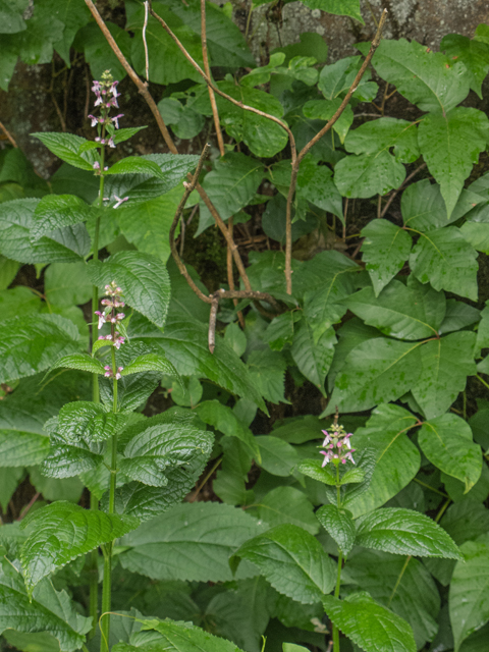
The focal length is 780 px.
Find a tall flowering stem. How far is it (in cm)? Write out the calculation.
Pixel: (105, 140)
Edges: (93, 633), (105, 74)
Size in pixels = sqrt((105 - 93)^2 + (633 - 74)^2) = 559 px
Physical size ≈ 51.7 cm
Depth = focal length * physical size / size in pixels = 780 * 51.7 / 559 = 72.1 cm
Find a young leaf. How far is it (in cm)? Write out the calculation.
Pixel: (188, 542)
Edges: (120, 559), (262, 526)
Size in pixels = sqrt((262 - 120)^2 + (559 - 526)^2) = 146 px
Physical size ≈ 14.8 cm
Depth = focal length * physical size / size in pixels = 780 * 14.8 / 146 = 79.1 cm
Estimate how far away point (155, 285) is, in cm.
67.4
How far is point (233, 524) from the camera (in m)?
0.804
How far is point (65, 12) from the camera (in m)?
0.987
